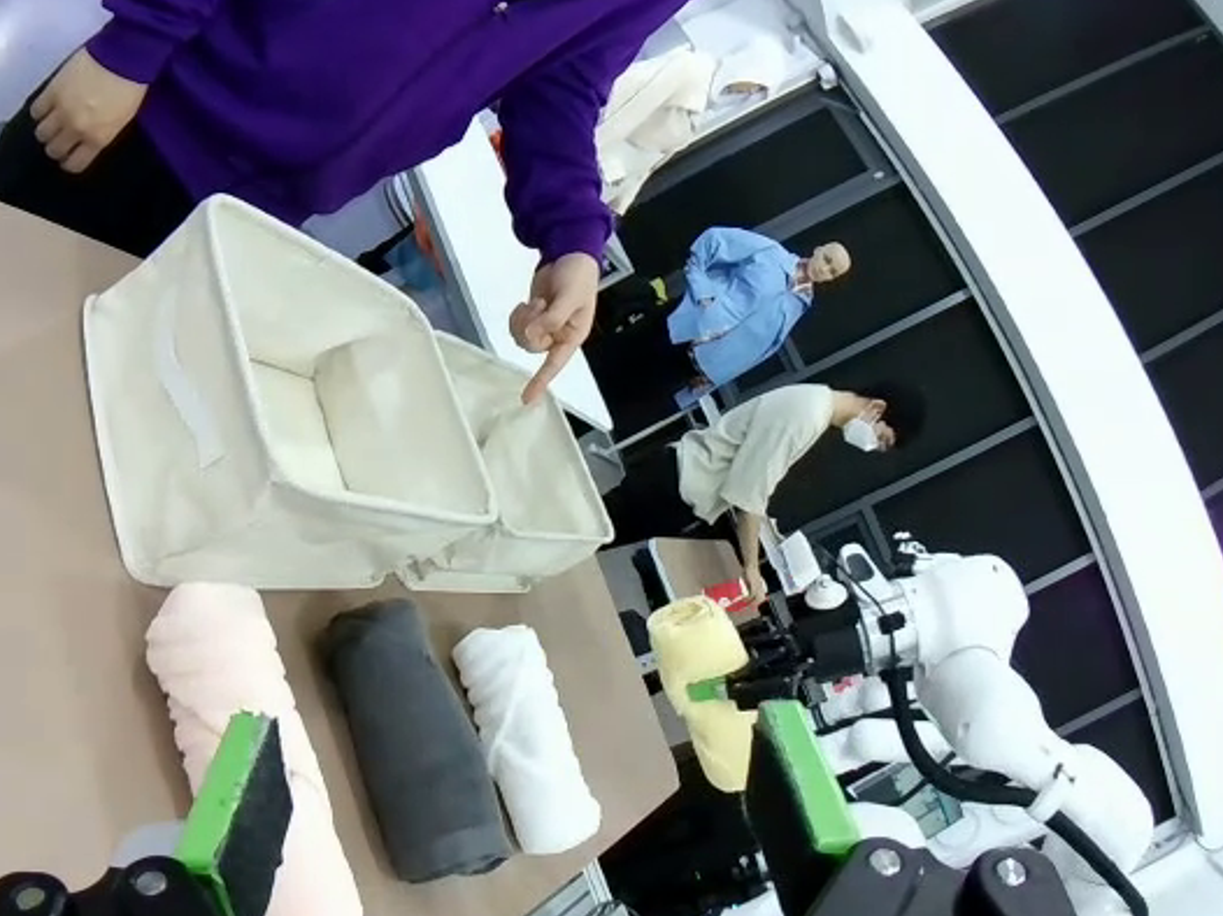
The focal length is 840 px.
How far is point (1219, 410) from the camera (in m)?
3.150
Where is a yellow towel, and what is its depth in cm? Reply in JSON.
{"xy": [691, 633], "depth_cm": 77.5}
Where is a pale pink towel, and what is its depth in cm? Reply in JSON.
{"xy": [212, 642], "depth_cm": 44.0}
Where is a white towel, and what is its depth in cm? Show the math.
Location: (552, 807)
Opposite edges: (489, 631), (566, 850)
Apparent size = √((566 − 489)² + (850 − 631)²) = 232 px
Physical size ≈ 20.8 cm
Distance from the camera = focal length × physical size / apparent size = 840 × 20.8 / 232 = 75.3 cm
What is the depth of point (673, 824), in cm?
206.0
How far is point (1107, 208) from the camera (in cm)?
345.1
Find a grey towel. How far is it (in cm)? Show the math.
Location: (428, 782)
Opposite edges: (368, 604), (458, 873)
Apparent size = √((458 − 368)² + (873 − 604)²) = 284 px
Physical size ≈ 20.1 cm
Distance from the camera = focal length × physical size / apparent size = 840 × 20.1 / 284 = 59.5 cm
